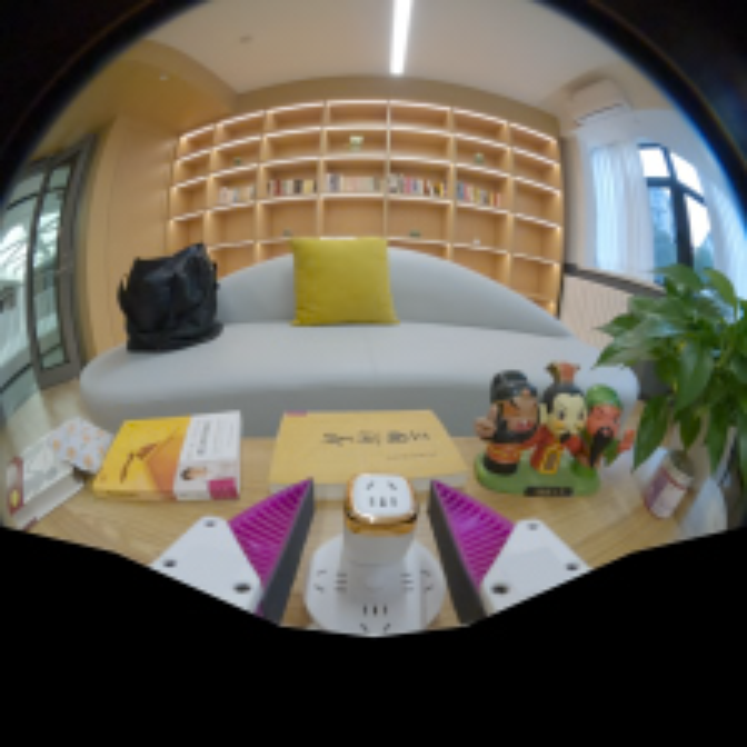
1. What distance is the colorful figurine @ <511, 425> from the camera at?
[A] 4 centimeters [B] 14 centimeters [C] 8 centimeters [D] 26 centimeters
[D]
